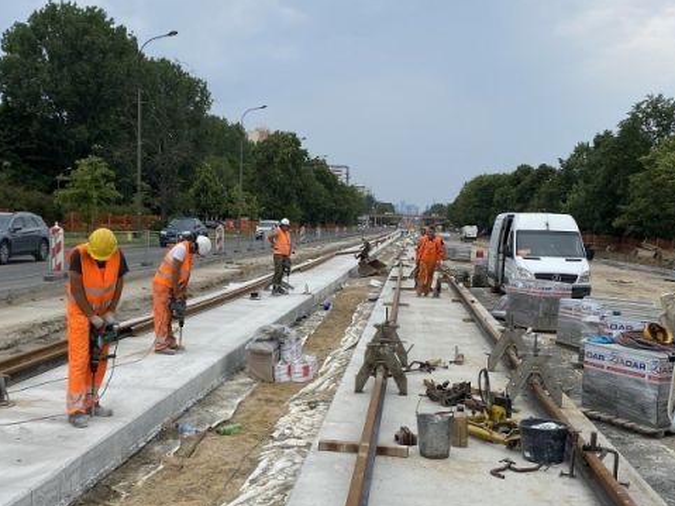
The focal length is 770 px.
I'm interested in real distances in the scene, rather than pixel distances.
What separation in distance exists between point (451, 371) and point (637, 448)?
3.21 m

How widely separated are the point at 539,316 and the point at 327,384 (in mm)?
6049

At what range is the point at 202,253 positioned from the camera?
9.49m

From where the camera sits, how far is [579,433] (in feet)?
21.6

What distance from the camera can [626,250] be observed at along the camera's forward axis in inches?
2152

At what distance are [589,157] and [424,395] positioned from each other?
66.9 m

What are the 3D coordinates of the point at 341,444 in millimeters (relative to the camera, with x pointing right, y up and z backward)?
(35, -1573, -6319)

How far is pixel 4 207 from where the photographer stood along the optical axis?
41.5m

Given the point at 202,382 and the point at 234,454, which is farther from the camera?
the point at 202,382

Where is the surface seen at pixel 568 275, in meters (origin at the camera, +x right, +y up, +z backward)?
(5.02, -0.49, -16.75)

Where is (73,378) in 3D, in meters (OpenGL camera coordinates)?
(-2.13, -1.01, -6.21)

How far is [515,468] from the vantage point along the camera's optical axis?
596cm

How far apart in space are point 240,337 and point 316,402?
10.5 feet

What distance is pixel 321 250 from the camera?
47.3m

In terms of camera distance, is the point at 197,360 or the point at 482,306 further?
the point at 482,306

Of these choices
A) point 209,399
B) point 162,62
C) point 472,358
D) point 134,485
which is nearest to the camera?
point 134,485

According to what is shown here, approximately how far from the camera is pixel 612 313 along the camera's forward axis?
11.4 metres

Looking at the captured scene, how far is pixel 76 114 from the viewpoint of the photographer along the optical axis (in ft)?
218

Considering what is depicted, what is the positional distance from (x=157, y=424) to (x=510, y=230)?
42.6 feet

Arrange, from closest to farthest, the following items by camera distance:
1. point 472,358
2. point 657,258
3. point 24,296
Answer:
point 472,358, point 24,296, point 657,258

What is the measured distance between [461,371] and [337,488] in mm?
4889

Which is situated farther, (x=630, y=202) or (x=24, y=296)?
(x=630, y=202)

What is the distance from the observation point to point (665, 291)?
2637 cm
